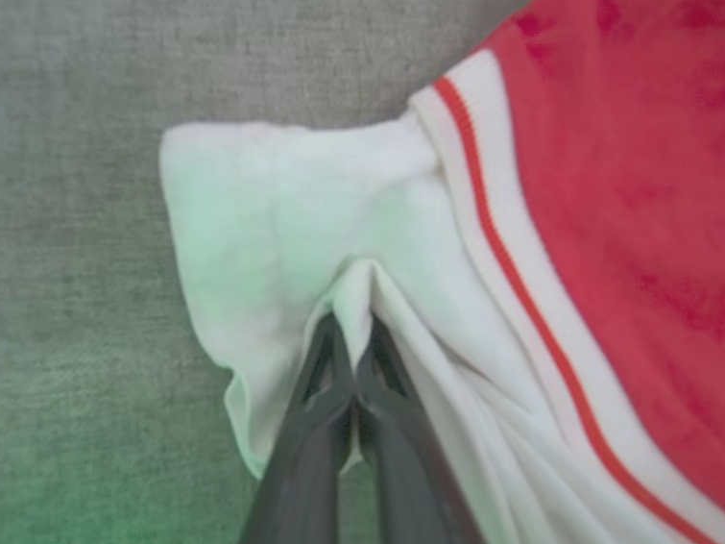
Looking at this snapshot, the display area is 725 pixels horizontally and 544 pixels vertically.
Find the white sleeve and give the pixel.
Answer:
[281, 210]

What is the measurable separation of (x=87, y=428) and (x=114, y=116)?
0.063 metres

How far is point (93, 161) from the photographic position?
0.095 meters

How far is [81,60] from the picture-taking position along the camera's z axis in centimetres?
9.7

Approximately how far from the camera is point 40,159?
9.3 centimetres

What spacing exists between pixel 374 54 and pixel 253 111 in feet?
0.108

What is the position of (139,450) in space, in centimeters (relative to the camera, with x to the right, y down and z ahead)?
(-4.4, 3.5, 9.2)

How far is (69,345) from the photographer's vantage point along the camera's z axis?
0.092 metres

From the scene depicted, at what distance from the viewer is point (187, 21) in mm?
102

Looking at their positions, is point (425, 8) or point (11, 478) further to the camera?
point (425, 8)

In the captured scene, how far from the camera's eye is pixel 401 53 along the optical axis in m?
0.112

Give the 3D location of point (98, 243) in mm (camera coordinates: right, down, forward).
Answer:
(-54, -6, 95)

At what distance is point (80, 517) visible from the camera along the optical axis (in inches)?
3.48

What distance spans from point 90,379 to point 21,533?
30mm

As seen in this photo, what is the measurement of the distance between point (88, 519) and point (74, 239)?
54 mm

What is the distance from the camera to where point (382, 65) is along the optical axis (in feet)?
0.364
